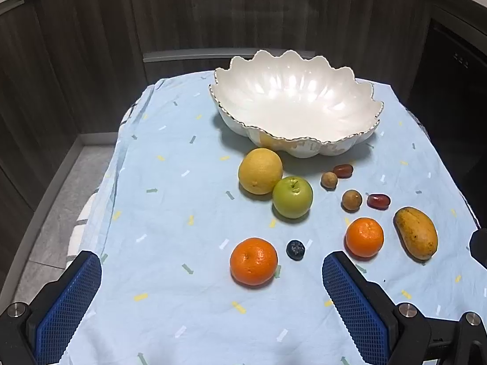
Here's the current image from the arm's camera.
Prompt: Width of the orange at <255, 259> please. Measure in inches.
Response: 1.8 inches.

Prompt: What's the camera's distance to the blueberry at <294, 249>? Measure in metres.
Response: 0.270 metres.

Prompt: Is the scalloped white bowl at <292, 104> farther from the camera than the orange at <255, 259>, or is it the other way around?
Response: The scalloped white bowl.

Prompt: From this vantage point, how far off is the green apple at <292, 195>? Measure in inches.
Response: 11.4 inches.

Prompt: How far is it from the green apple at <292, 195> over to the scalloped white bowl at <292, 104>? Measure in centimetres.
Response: 24.5 centimetres.

